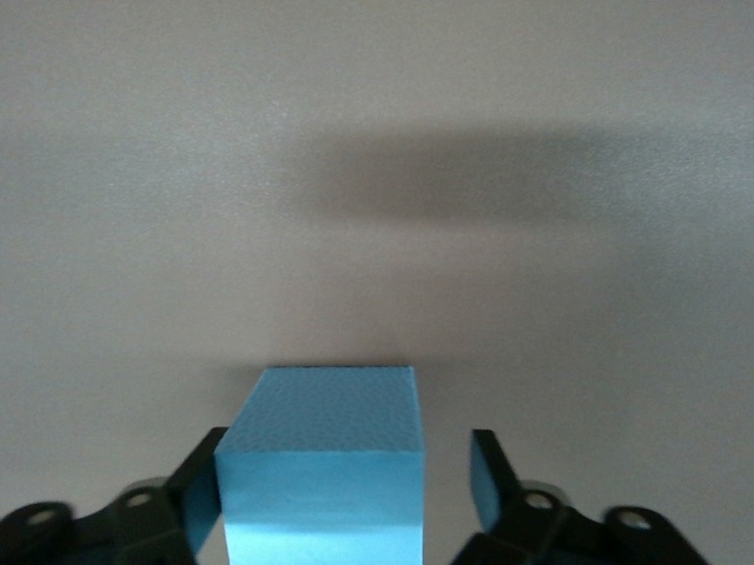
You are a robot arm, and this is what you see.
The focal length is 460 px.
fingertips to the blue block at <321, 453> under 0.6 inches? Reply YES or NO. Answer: NO
